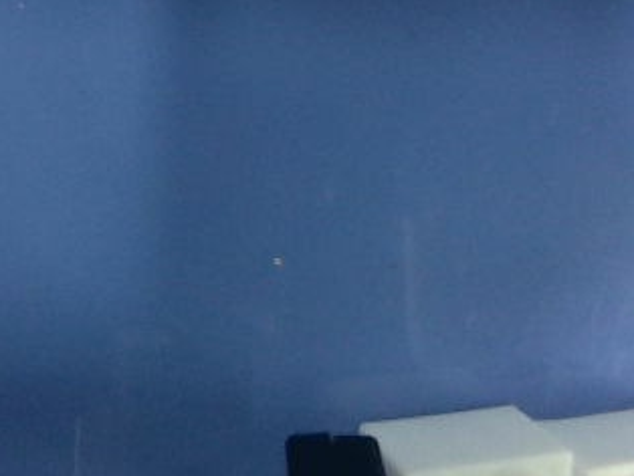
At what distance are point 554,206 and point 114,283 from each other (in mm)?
83

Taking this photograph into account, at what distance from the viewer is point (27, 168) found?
14.3 centimetres

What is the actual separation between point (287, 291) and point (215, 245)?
0.016 metres

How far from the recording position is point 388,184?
0.542 ft

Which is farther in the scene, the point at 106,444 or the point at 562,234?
the point at 562,234

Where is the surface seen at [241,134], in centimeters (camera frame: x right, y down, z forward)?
(-1.3, -1.7, 15.3)

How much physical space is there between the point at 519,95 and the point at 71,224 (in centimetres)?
8.2

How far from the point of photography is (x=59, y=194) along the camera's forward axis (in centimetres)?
14.5

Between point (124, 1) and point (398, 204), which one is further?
point (398, 204)

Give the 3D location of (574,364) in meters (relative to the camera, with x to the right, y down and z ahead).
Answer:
(0.050, 0.024, 0.189)

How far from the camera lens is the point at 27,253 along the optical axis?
0.479ft

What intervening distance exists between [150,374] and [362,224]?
0.044 meters

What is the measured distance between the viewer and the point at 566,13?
16.9 cm

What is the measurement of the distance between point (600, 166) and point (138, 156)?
0.088 meters

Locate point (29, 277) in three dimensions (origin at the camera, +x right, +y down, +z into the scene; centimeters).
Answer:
(-4.6, 0.6, 14.7)

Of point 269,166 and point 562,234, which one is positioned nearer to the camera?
point 269,166

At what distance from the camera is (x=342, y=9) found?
0.505ft

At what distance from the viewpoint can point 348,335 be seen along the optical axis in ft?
0.557

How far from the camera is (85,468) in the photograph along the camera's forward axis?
0.159 metres

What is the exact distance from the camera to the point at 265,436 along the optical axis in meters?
0.169
